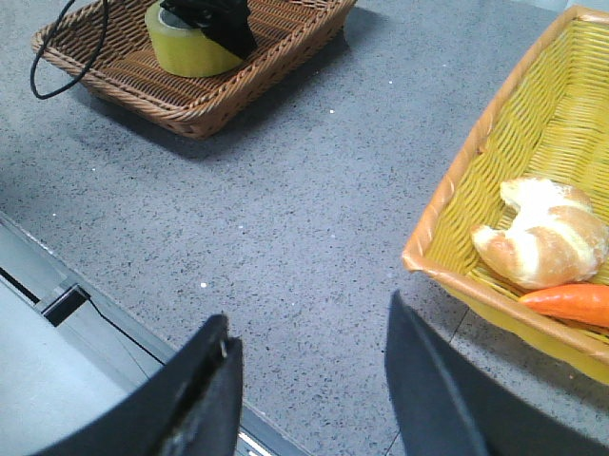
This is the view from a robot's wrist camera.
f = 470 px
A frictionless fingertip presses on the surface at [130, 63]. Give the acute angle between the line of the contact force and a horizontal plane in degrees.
89°

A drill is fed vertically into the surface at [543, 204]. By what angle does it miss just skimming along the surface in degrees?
55°

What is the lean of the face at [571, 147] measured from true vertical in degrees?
87°

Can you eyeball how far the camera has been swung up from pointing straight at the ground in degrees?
39°

